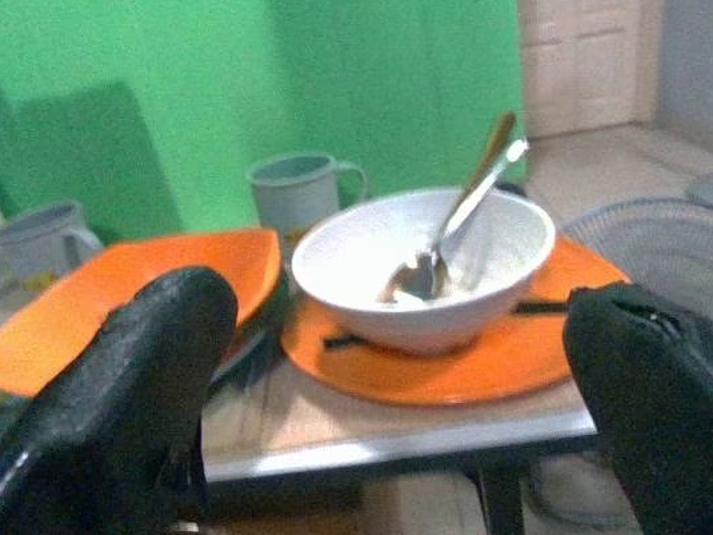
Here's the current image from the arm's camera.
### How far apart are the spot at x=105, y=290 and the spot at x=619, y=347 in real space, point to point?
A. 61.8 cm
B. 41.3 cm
B

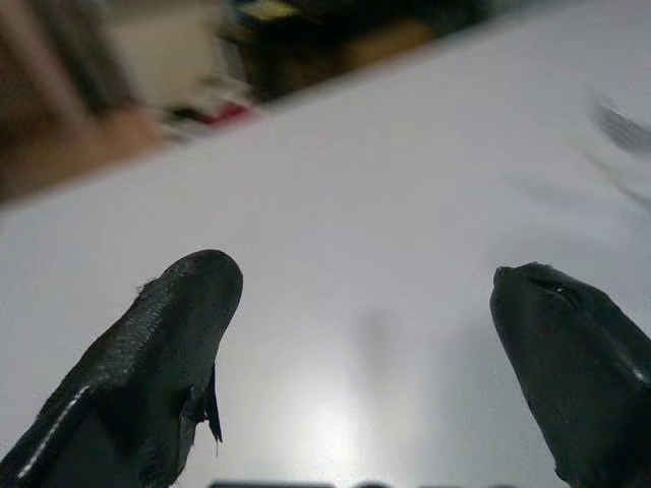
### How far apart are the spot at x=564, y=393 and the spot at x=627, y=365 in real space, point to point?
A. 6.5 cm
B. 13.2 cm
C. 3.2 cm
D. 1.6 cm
D

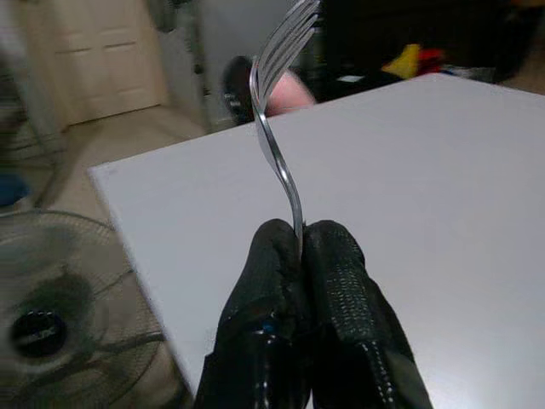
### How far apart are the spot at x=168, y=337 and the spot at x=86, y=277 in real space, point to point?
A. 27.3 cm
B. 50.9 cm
B

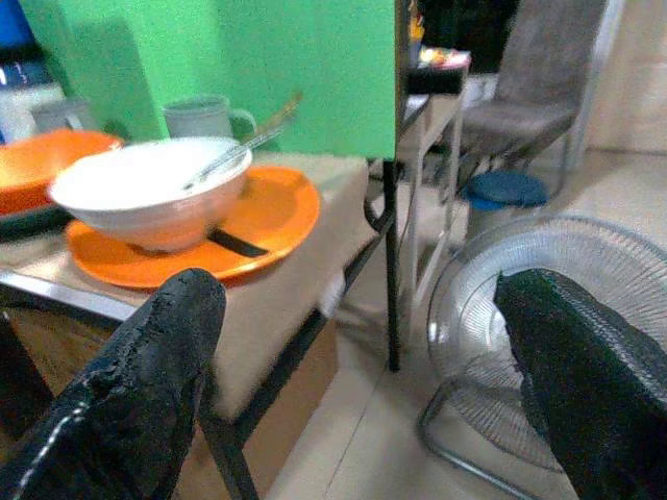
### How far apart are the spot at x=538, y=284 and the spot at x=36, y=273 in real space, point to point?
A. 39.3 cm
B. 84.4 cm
A

